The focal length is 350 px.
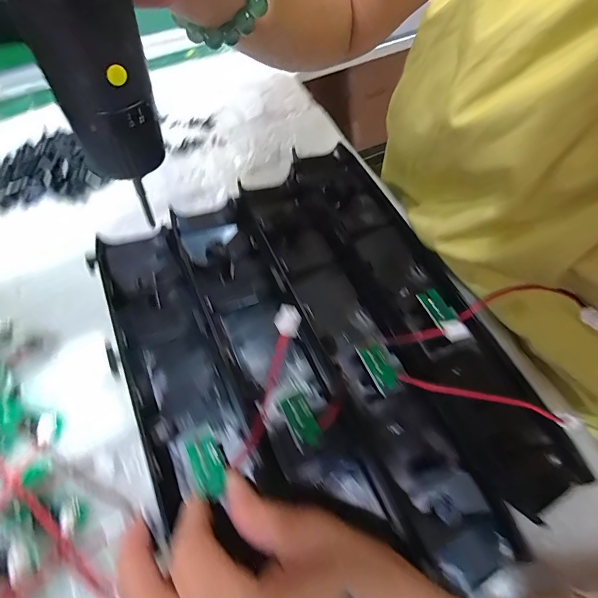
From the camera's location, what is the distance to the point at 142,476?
0.193 m

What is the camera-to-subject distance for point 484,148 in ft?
0.490

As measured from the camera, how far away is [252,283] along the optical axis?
242mm

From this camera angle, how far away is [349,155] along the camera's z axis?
0.943ft

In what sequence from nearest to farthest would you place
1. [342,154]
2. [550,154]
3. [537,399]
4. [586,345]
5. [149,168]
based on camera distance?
[550,154]
[149,168]
[586,345]
[537,399]
[342,154]

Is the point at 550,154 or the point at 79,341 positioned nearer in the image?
the point at 550,154

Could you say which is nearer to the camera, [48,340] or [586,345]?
[586,345]

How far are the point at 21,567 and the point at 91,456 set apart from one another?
0.053 meters

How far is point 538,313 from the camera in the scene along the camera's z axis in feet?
0.679

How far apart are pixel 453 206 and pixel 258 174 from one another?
0.169m

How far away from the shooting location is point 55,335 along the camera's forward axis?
0.750ft

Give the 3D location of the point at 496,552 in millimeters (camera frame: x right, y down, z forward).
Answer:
(96, 123, 171)

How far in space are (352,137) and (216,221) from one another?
988 mm

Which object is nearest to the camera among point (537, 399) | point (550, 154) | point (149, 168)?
point (550, 154)

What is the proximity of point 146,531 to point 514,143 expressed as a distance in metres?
0.230

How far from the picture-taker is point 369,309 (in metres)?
0.239

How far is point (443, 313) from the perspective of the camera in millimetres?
215

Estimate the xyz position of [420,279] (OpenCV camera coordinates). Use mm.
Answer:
(83, -13, 241)

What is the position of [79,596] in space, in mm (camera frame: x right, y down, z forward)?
(-108, 147, 174)

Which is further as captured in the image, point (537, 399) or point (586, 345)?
point (537, 399)

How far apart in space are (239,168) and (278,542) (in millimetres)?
269

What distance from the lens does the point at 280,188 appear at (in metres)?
0.279

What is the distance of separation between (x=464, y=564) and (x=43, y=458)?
22.5 cm
